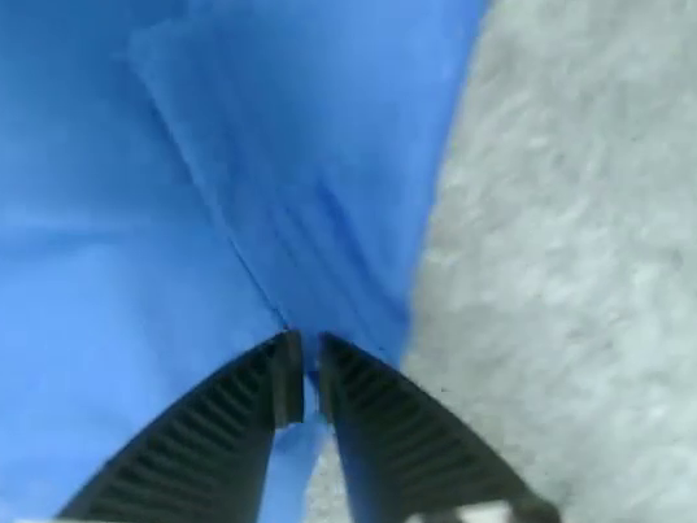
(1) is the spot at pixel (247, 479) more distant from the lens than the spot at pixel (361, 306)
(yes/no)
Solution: no
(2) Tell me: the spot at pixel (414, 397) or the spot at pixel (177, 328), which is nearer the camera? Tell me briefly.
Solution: That's the spot at pixel (414, 397).
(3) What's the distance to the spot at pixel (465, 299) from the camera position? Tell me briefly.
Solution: Its depth is about 16.8 cm.
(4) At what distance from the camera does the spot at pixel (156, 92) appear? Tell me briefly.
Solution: The spot at pixel (156, 92) sits about 13.8 cm away.
